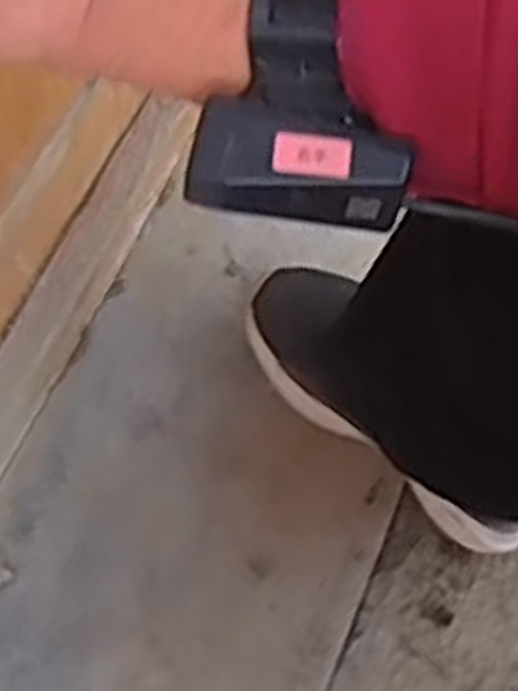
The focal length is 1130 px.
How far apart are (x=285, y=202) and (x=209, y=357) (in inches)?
21.24

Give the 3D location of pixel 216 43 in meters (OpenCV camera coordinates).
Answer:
(-0.014, -0.099, 0.365)

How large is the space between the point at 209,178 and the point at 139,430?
21.13 inches

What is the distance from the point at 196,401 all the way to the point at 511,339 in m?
0.42

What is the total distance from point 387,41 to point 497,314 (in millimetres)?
187

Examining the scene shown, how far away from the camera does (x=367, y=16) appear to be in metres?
0.34

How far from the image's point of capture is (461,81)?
34.4 cm

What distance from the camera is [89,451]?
0.88 m

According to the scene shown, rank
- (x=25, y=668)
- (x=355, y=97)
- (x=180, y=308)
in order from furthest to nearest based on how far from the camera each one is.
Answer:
1. (x=180, y=308)
2. (x=25, y=668)
3. (x=355, y=97)

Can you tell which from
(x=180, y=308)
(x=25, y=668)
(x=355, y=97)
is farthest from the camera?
(x=180, y=308)

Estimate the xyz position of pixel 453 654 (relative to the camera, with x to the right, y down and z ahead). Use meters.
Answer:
(0.143, 0.226, 0.873)

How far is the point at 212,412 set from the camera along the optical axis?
34.97 inches

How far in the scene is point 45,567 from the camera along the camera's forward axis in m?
0.84

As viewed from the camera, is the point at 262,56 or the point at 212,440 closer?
the point at 262,56

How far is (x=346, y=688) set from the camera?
33.81 inches

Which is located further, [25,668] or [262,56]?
[25,668]

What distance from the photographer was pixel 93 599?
83.7 centimetres

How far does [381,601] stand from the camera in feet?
2.89

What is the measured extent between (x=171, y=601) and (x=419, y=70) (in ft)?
1.88

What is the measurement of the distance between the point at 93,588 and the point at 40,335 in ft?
0.62

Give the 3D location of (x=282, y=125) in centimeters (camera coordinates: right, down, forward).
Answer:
(0.8, -7.2, 36.6)

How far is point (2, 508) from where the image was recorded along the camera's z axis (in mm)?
856

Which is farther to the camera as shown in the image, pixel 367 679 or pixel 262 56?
pixel 367 679
